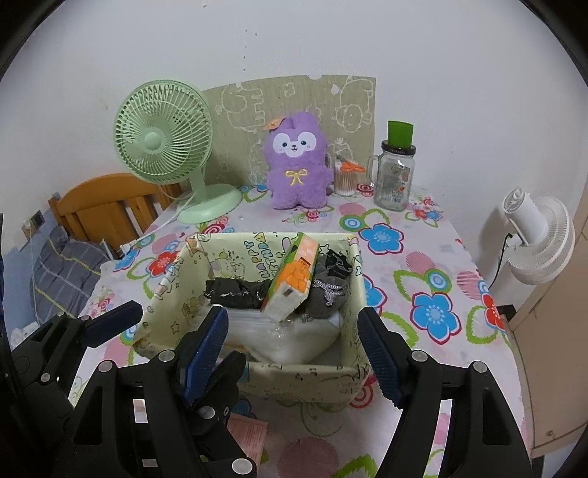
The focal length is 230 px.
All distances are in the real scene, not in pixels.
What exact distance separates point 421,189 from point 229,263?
524mm

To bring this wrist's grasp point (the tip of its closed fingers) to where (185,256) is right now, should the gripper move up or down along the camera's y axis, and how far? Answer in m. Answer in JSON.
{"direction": "up", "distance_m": 0.032}

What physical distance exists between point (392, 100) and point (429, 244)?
34.5 cm

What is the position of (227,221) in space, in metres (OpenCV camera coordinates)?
(-0.139, -0.066, 0.467)

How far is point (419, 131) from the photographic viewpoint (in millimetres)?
440

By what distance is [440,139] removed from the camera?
43.8 cm

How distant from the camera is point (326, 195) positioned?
51.5 centimetres

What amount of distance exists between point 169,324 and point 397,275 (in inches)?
12.03

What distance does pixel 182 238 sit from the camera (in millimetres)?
434

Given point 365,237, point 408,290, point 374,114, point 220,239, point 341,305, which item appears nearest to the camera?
point 341,305

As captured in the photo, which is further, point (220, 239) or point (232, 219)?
point (232, 219)

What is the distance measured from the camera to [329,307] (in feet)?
0.696

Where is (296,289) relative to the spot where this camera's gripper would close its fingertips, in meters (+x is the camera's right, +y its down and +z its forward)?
(0.002, -0.008, 0.042)

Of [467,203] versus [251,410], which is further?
[467,203]

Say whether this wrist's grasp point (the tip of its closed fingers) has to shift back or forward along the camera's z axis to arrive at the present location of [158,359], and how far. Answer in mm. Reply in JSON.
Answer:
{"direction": "back", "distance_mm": 59}

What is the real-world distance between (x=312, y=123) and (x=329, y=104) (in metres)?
0.070

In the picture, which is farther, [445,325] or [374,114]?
[374,114]

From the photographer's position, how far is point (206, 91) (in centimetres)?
43.2

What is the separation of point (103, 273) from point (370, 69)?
931 mm

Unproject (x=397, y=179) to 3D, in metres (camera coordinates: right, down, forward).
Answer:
(0.208, -0.144, 0.399)

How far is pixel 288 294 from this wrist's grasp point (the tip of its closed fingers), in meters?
0.047

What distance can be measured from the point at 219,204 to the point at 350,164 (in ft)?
0.990

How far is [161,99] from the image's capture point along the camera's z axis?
26.9 centimetres

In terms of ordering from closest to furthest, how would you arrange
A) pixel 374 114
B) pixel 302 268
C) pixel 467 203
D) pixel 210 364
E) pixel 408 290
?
pixel 210 364
pixel 302 268
pixel 408 290
pixel 374 114
pixel 467 203

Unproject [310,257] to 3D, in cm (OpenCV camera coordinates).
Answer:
(1.6, 0.5, 20.0)

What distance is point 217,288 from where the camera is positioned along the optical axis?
231 millimetres

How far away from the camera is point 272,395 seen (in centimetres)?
17.8
